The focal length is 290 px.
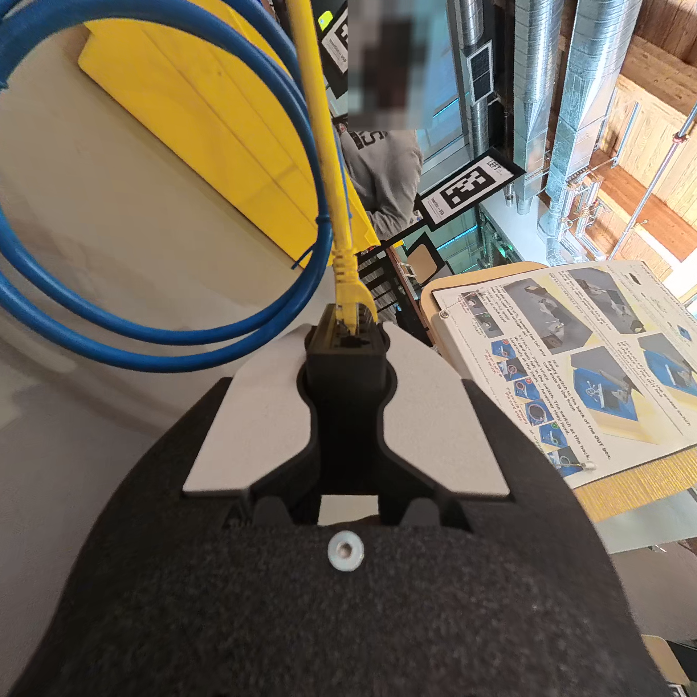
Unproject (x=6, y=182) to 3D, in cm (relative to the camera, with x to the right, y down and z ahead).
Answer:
(-14.4, -7.0, 12.3)

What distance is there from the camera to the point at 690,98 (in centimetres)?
238.5

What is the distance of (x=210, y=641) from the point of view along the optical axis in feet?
0.13

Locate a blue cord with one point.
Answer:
(158,331)

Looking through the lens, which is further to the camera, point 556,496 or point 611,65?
point 611,65

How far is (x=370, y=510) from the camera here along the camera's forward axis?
26.1 centimetres

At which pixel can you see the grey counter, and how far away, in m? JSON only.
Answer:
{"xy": [113, 245], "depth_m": 0.155}

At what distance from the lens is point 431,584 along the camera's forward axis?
0.04 metres

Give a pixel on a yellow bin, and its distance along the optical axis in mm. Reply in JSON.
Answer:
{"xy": [211, 124], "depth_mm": 225}

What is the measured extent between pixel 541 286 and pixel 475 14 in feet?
17.64

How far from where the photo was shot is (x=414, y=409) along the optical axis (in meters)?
0.08

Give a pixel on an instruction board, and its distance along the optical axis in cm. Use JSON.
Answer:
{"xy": [565, 362], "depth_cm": 38.2}

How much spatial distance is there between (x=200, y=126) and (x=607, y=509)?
20.42 inches

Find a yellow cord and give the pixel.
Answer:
[324,158]

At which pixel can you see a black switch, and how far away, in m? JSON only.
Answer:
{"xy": [345, 362], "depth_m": 0.086}

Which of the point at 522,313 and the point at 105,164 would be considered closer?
the point at 105,164

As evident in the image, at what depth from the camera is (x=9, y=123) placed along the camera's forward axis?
13.6 cm

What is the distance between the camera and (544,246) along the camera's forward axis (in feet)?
16.06

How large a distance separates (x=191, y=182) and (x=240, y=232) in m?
0.06

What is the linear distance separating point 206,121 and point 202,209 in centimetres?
6.2

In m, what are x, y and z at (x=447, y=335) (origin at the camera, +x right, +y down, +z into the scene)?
(0.129, -0.016, 0.383)

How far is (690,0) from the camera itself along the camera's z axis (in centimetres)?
224.0

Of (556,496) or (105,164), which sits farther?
(105,164)
